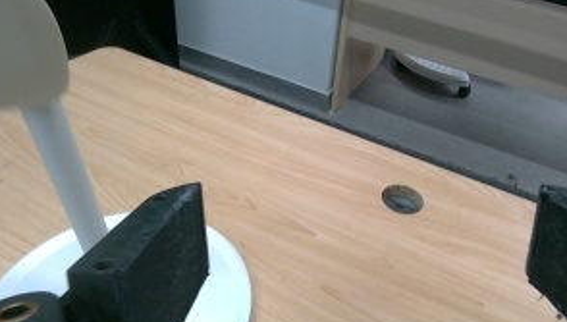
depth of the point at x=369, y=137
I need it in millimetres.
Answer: Around 1616 millimetres
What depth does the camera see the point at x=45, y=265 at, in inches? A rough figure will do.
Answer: Around 15 inches
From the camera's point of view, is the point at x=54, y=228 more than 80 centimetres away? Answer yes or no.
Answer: No
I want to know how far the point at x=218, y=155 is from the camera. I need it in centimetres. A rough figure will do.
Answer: Around 53 centimetres
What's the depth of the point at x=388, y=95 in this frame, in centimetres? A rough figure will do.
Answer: Around 188 centimetres
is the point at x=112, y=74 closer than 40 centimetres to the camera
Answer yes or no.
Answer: No
